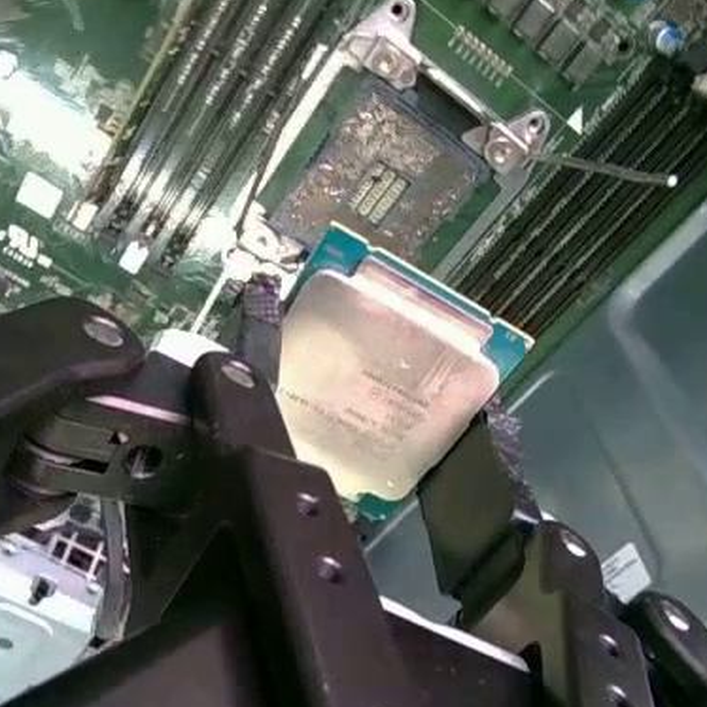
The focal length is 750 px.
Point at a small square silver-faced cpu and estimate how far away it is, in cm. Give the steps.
Location: (403, 354)
Edge pixels: (283, 324), (461, 435)
Apparent size = √((461 - 283)² + (435 - 324)²) = 210 px
Real size ≈ 4.2 cm
Depth = focal length · real size / apparent size = 750 · 4.2 / 210 = 15.0 cm
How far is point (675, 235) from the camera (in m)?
0.258
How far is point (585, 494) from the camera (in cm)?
23.4
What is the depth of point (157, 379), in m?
0.110
